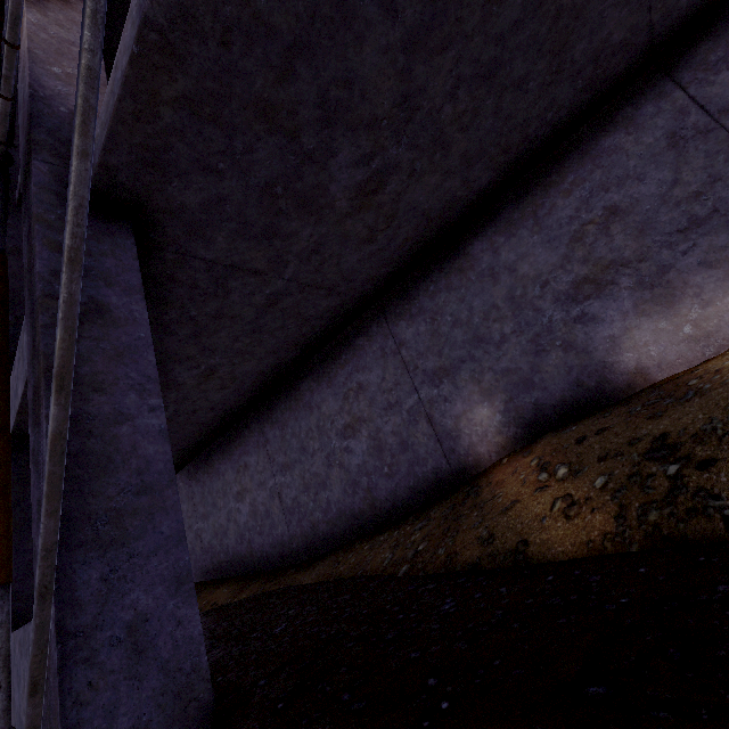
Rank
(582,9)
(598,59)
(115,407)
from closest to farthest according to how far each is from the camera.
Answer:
(115,407) → (582,9) → (598,59)

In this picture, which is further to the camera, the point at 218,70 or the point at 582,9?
the point at 582,9

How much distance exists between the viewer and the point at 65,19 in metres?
3.71

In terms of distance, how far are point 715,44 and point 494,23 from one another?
2301 millimetres

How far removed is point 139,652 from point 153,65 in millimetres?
3278

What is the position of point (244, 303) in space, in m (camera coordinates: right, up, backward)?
(-1.54, 0.78, -4.67)

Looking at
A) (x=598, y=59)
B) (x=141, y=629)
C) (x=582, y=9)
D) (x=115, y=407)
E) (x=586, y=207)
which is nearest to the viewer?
(x=141, y=629)

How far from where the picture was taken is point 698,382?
2625 mm

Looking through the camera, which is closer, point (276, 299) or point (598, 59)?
point (598, 59)

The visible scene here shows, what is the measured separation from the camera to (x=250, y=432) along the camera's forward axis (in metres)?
8.27

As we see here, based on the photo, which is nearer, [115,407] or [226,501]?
[115,407]

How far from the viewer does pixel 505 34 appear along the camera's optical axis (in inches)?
111

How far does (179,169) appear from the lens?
2.86 m

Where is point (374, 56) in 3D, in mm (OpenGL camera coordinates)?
(70, 2222, -2629)

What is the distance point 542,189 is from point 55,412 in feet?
15.9

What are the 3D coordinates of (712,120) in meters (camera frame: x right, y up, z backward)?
(3.14, 2.21, -3.29)

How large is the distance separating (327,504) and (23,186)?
5711mm

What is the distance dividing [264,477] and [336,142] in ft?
21.9

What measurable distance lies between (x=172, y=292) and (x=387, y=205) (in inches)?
101

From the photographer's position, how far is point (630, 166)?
369 cm

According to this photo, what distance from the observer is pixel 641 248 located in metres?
3.61

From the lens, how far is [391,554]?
4238 mm

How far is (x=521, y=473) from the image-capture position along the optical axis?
3.43m
